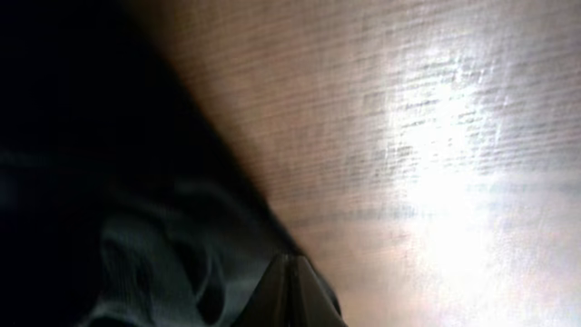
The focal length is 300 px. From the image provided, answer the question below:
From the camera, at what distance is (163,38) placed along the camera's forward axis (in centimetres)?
6.3

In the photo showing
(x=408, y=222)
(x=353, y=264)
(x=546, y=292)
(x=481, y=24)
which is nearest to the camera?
(x=481, y=24)

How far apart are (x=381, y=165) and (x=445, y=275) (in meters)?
0.092

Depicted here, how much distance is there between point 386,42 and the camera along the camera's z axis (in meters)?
0.065

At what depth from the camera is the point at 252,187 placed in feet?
0.314

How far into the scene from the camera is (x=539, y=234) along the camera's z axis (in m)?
0.121

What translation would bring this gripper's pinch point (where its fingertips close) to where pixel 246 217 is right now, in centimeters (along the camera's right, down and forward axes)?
(-1.4, -1.5, 0.9)

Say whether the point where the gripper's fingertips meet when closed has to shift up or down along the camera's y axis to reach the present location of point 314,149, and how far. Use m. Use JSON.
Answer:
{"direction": "up", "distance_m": 0.039}

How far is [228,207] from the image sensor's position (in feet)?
0.326

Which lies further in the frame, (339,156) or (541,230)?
(541,230)

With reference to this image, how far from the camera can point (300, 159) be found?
8.8 cm

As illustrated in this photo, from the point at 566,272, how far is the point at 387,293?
0.088 m

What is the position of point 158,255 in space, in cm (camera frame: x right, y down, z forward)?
(-4.7, 3.4, 10.6)

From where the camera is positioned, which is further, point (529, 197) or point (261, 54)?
point (529, 197)

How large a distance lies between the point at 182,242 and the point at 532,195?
0.412ft

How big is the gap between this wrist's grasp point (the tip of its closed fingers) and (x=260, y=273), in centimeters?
3.4

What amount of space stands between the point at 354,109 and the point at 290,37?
0.025 metres

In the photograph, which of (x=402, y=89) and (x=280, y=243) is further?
(x=280, y=243)

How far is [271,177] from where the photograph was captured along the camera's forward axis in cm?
9.3

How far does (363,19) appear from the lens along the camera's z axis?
0.061 meters

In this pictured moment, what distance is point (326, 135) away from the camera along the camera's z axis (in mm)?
82

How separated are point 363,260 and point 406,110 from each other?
79mm

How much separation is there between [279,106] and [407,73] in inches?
1.25

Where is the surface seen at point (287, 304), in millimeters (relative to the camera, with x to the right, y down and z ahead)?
(0, 34, 71)

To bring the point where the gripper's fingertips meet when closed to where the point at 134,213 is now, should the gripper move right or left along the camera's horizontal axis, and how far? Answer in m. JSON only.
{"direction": "left", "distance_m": 0.049}

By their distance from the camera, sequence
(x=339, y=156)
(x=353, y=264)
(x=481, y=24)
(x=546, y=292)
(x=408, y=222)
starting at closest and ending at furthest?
(x=481, y=24)
(x=339, y=156)
(x=408, y=222)
(x=353, y=264)
(x=546, y=292)

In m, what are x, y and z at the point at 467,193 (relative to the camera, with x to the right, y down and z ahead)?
(0.062, 0.011, 0.101)
